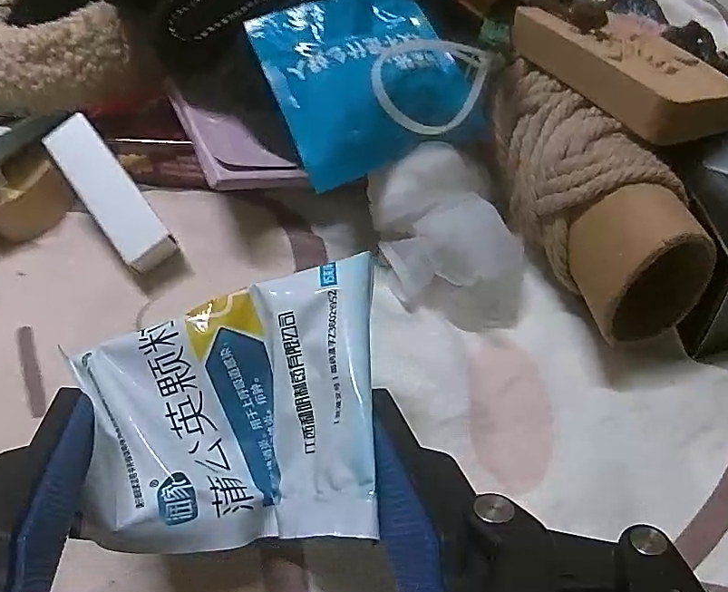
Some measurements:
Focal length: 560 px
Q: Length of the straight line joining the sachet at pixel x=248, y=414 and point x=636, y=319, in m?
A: 0.114 metres
